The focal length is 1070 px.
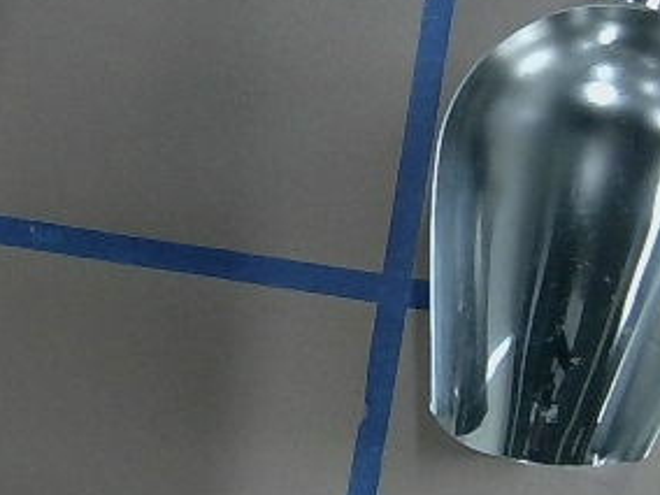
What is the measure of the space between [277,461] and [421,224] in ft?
0.308

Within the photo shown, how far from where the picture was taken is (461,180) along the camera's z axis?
13.12 inches

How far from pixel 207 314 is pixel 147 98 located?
0.078 m

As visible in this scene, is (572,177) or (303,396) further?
(303,396)

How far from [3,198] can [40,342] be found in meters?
0.052

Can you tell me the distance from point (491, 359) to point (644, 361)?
4.6 centimetres

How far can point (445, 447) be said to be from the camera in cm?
36.4

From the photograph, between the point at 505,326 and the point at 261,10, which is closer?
the point at 505,326

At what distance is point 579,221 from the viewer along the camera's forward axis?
1.101 feet

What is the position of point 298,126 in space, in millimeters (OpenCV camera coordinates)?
(-11, -41, 368)

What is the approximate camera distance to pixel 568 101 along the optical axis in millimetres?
330

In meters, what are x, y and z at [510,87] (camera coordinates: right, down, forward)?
(0.054, -0.049, 0.330)

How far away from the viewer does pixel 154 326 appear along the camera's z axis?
364 mm

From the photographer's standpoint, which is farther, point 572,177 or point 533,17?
point 533,17

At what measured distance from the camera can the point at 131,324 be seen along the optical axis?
364 millimetres

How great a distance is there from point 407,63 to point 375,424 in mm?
123

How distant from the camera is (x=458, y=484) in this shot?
0.363 meters

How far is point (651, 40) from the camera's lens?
1.060 feet

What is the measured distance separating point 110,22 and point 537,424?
0.197m

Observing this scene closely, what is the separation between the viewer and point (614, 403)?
13.40 inches

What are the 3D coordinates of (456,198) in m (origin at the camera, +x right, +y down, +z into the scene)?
(0.039, -0.015, 0.335)
